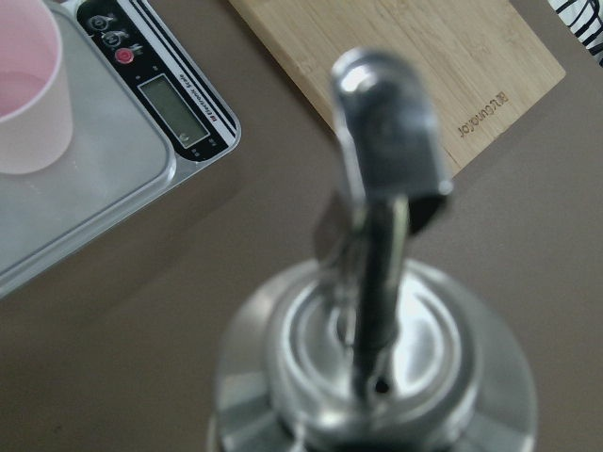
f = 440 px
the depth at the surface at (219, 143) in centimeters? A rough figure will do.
30 centimetres.
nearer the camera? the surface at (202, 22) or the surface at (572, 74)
The surface at (202, 22).
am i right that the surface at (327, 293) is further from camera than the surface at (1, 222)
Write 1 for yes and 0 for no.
0
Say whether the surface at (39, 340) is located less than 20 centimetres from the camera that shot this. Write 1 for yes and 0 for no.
0
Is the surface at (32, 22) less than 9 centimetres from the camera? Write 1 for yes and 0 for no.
0
